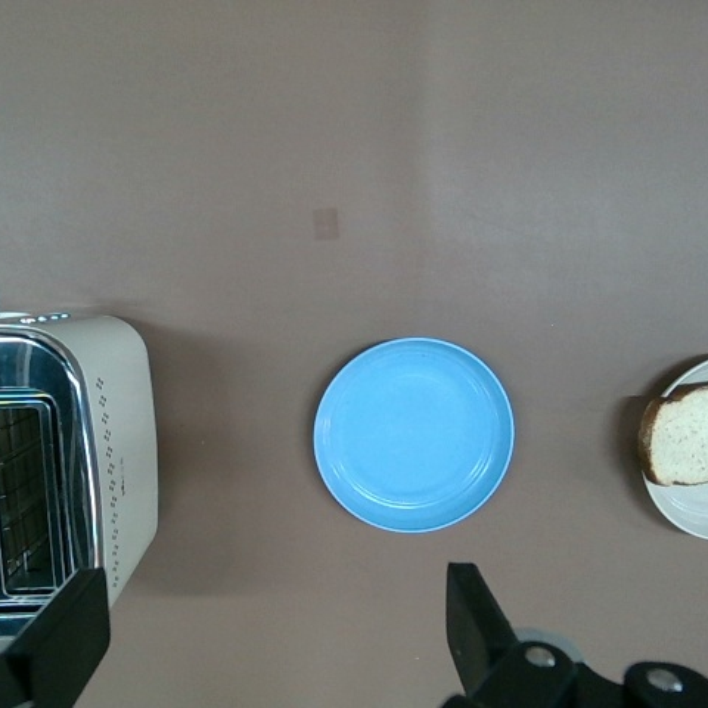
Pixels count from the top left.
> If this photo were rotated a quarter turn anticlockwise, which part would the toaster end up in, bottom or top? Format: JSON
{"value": "bottom"}
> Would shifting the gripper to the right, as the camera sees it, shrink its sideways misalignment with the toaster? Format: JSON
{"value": "no"}
